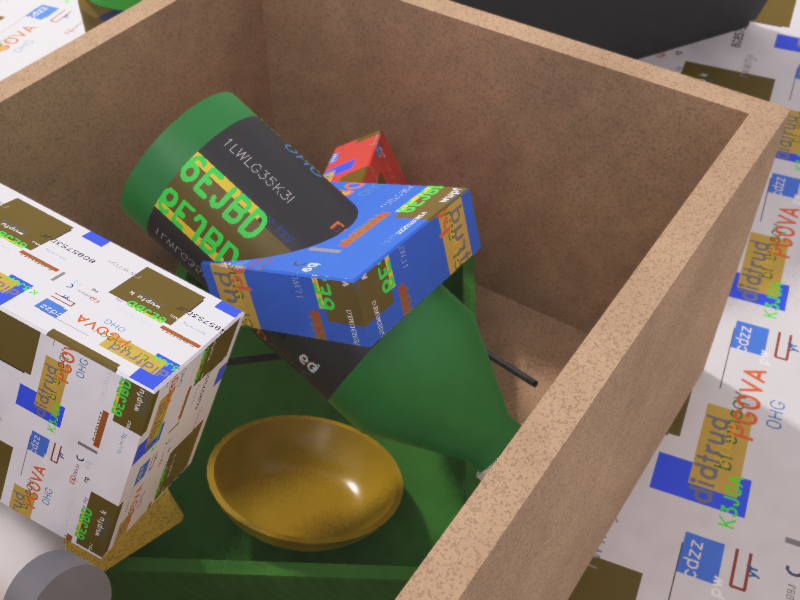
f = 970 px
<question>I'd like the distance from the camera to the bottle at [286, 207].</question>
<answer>374 mm.</answer>
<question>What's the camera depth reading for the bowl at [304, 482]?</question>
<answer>469 mm.</answer>
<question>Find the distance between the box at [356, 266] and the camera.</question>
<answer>346 mm.</answer>
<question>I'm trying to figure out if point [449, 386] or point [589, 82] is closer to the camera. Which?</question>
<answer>Point [449, 386].</answer>
